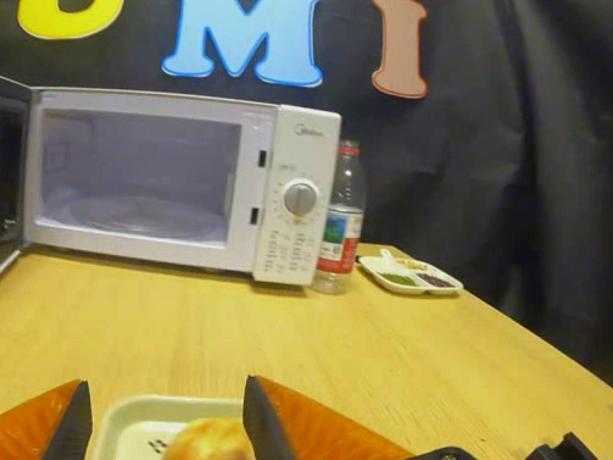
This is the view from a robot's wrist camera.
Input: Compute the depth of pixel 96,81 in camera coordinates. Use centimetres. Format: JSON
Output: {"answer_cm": 69.0}
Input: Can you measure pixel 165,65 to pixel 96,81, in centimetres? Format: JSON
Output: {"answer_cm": 15.1}
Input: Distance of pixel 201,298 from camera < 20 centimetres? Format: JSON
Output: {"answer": false}
